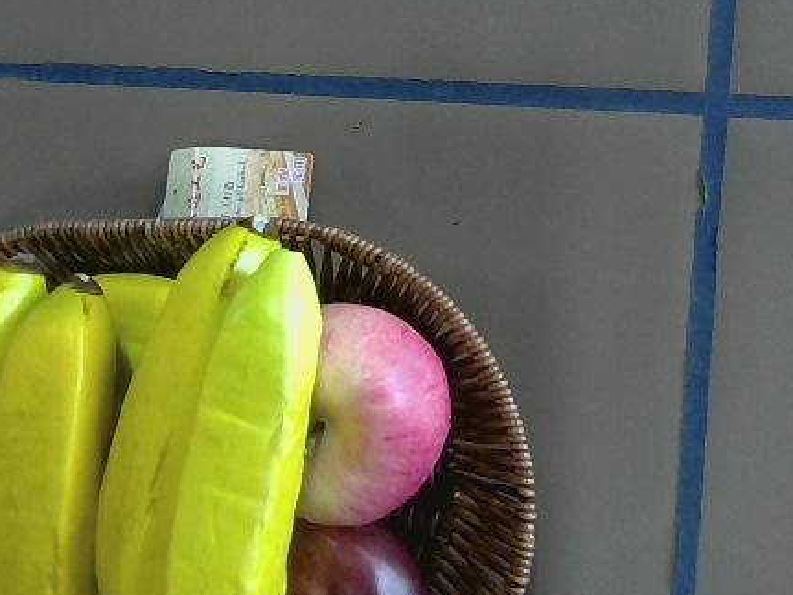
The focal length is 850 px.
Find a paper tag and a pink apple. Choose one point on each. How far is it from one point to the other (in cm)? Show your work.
Paper tag: pixel (214, 183), depth ~ 39.9 cm
Pink apple: pixel (381, 385), depth ~ 30.5 cm
Gap across the image ~ 11.3 cm
Depth gap = 39.9 - 30.5 = 9.4 cm
Straight-line distance = sqrt(gap across the image**2 + depth gap**2) = sqrt(11.3**2 + 9.4**2) = 14.7 cm
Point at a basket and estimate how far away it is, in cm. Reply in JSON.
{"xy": [466, 527], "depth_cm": 36.2}
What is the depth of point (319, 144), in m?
0.40
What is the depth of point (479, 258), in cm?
38.5
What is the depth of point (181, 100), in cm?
41.5
